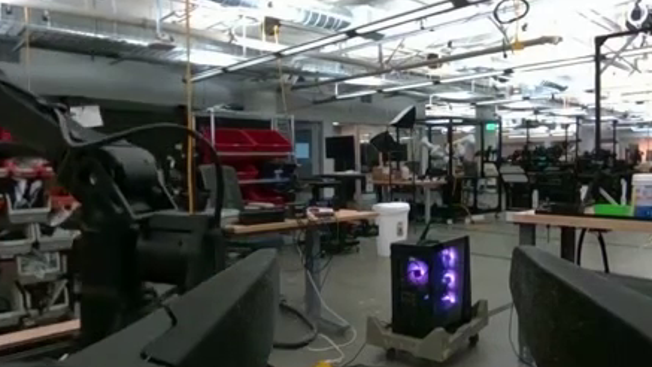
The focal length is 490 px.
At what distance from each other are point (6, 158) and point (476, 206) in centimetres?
386.6

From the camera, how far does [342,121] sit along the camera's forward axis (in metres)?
4.902

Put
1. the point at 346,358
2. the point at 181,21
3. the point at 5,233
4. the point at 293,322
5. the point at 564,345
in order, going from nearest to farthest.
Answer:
1. the point at 564,345
2. the point at 5,233
3. the point at 346,358
4. the point at 293,322
5. the point at 181,21

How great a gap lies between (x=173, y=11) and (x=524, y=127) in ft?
11.078

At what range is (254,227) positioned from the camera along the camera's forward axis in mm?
2423

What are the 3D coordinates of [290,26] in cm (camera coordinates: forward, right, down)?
(470.4, -34.4, -153.2)

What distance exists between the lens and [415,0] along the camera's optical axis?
4200 mm

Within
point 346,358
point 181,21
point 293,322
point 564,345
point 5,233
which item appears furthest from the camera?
point 181,21

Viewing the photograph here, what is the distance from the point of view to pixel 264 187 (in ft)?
12.277

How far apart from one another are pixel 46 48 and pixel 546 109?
4652 millimetres

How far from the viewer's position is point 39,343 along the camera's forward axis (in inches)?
27.11

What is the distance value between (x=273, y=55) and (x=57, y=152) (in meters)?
4.539

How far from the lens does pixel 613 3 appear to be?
3.941m

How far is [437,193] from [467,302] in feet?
7.789

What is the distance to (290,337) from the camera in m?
2.624

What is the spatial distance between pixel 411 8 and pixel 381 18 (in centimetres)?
28.9

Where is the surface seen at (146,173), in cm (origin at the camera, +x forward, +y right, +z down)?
(48.7, -17.8, -1.0)

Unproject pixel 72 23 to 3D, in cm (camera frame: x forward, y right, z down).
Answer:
(405.5, -209.9, -133.0)

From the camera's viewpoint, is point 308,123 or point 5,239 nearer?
point 5,239

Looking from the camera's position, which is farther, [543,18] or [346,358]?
[543,18]

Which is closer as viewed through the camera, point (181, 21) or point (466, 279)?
point (466, 279)

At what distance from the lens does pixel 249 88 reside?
4924mm

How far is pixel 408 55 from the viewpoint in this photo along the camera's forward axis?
484.2cm
